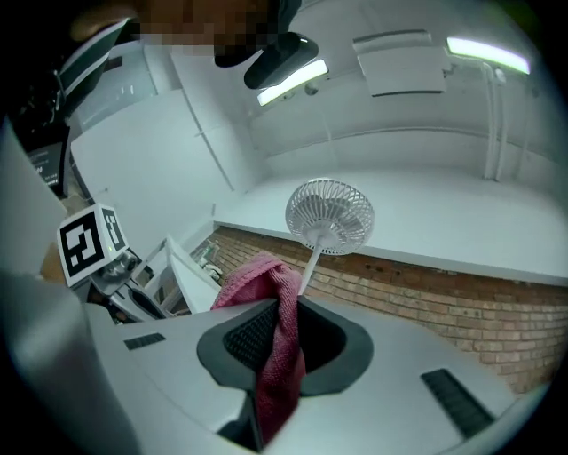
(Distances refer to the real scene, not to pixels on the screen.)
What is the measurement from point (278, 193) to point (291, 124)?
1443 millimetres

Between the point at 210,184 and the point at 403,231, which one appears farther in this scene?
the point at 210,184

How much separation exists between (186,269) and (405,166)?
8.244 feet

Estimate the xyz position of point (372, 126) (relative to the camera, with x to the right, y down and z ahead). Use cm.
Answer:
(128.1, -157.4, 148.5)

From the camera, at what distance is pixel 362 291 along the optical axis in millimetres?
678

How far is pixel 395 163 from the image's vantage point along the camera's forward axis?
1525 mm

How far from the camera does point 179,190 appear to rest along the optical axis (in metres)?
1.773

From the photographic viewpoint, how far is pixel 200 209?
2065mm

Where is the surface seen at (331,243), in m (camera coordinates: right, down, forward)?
(0.065, 0.017, 0.187)

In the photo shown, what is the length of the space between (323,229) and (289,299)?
0.379 ft

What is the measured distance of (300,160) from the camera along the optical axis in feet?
7.879

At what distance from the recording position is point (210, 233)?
7.156 ft

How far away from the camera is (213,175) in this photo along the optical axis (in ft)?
7.052

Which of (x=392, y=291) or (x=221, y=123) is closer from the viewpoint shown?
(x=392, y=291)

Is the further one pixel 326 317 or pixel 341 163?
pixel 341 163

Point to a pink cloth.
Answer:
[277,349]

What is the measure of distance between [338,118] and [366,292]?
7.893 feet

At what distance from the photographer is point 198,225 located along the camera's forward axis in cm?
206.5
